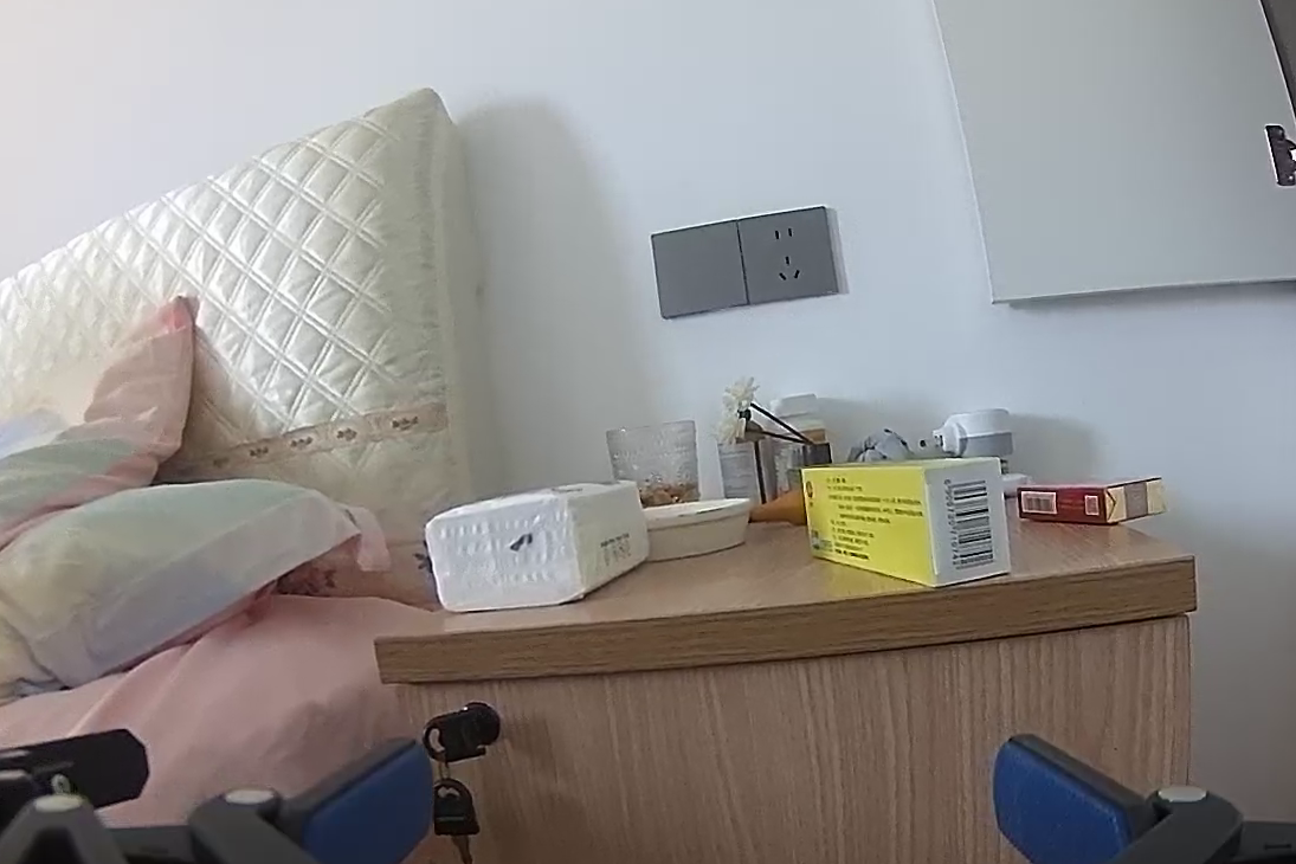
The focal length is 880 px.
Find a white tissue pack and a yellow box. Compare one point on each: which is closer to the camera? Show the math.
White tissue pack: pixel (537, 546), depth ~ 45.6 cm
Yellow box: pixel (933, 520), depth ~ 36.4 cm
Comparison: 36.4 < 45.6
Closer: yellow box
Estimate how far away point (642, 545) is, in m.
0.560
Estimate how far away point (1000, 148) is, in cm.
72.8
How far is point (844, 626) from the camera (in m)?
0.380
